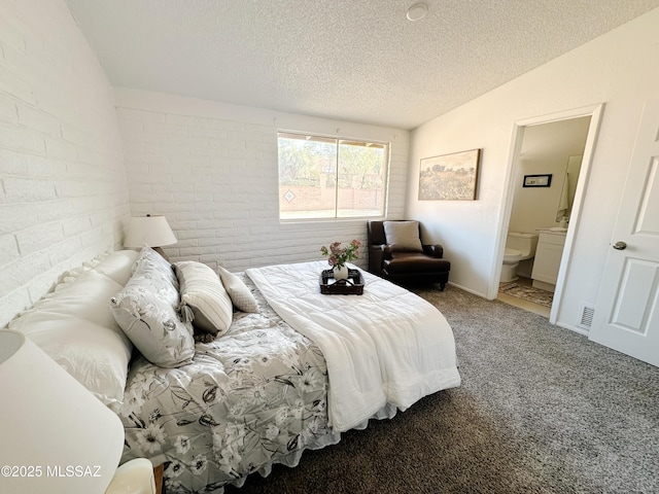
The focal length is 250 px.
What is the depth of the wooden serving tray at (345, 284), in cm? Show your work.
Edges: (319, 282), (364, 282)
Real span ≈ 32.0 cm
Apparent span = 364 − 319 = 45 px
Distance = focal length × real span / apparent span = 250 × 32.0 / 45 = 177.8 cm
